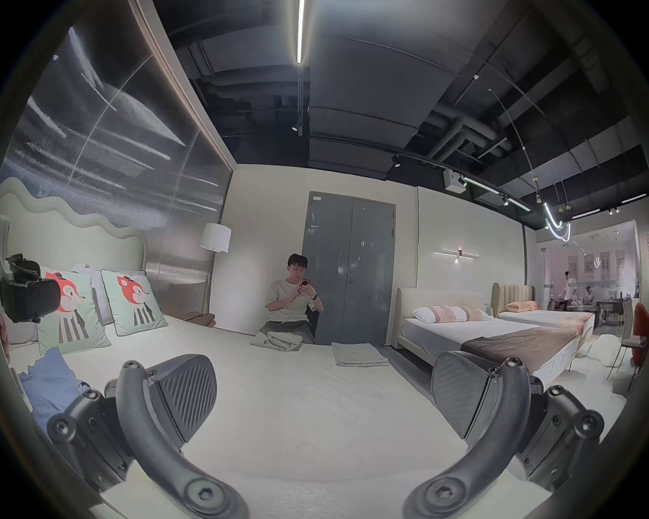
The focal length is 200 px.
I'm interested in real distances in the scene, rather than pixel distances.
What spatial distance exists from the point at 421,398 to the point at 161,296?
227.8 centimetres

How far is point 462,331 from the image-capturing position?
1725 mm

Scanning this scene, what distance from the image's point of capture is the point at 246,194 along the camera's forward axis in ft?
9.62

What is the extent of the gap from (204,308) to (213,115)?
11.445 feet

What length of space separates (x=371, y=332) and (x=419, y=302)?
862 millimetres

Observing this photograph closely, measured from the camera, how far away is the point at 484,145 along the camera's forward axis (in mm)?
2363

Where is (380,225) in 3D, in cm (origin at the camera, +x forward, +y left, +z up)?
(304.5, -89.9, 55.6)

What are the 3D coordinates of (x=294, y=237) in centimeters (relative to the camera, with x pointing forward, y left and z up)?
(291.2, 45.1, 33.1)

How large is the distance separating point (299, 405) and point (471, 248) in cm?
397.1

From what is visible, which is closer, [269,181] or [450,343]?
[450,343]

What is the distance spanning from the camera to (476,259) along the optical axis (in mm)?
3101

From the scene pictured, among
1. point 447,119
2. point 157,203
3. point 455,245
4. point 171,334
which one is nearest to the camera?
point 171,334

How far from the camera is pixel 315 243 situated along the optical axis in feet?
9.64

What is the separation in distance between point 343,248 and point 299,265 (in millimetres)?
1195

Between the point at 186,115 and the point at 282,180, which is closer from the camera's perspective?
the point at 186,115

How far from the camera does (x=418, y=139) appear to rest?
9.915 feet

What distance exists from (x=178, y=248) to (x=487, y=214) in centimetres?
549.4

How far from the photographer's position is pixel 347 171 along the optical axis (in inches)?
119.65

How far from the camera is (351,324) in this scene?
9.368ft

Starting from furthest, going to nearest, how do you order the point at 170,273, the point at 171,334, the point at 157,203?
1. the point at 170,273
2. the point at 157,203
3. the point at 171,334

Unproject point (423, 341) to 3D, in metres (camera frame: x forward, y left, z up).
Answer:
(2.015, -1.181, -0.980)

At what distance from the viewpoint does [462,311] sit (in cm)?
242.2

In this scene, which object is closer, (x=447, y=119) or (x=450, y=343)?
(x=450, y=343)
